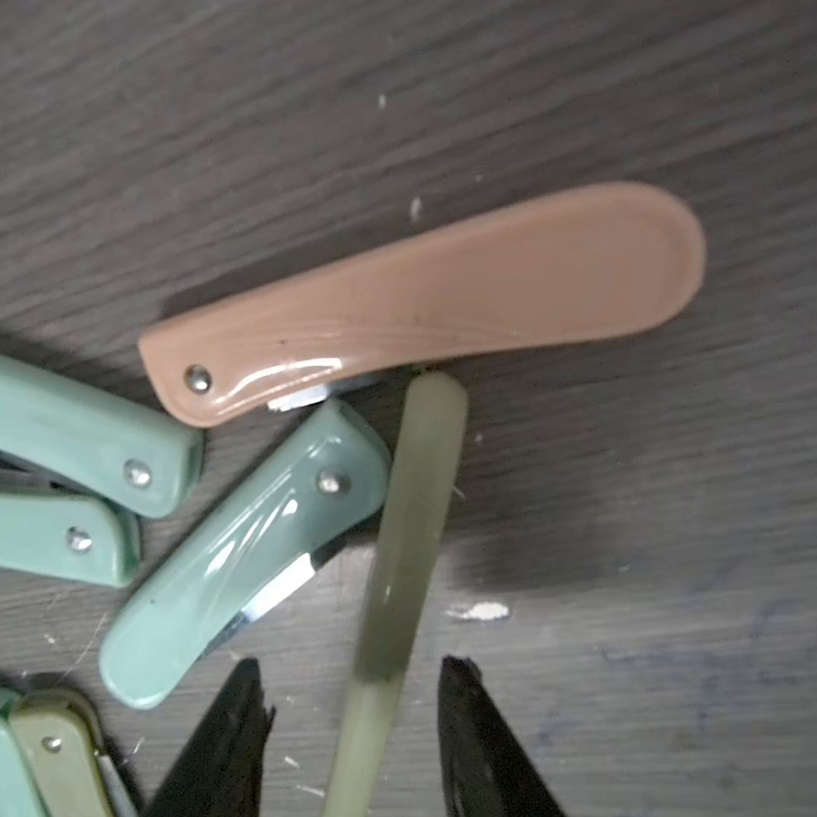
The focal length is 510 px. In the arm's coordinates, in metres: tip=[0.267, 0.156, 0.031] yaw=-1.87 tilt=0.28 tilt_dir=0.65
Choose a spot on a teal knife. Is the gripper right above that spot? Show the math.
Teal knife: at (261, 545)
Spot straight below the gripper: (370, 678)
Error right in the picture ≈ -0.028 m
Error up in the picture ≈ 0.013 m
Picture right, in the arm's axes = (cos(yaw), sin(yaw)) = (cos(-1.87), sin(-1.87)) = (-0.295, -0.956)
Picture up, in the arm's axes = (-sin(yaw), cos(yaw)) = (0.956, -0.295)
Move = error right · picture right + error up · picture up = -0.028 · (-0.295, -0.956) + 0.013 · (0.956, -0.295) = (0.021, 0.023) m
Goal = tip + move = (0.267, 0.156) + (0.021, 0.023) = (0.288, 0.179) m
Length of the move = √(0.021² + 0.023²) = 0.031 m
Lined up (within 0.02 m)? 0.031 ≥ 0.02, so no
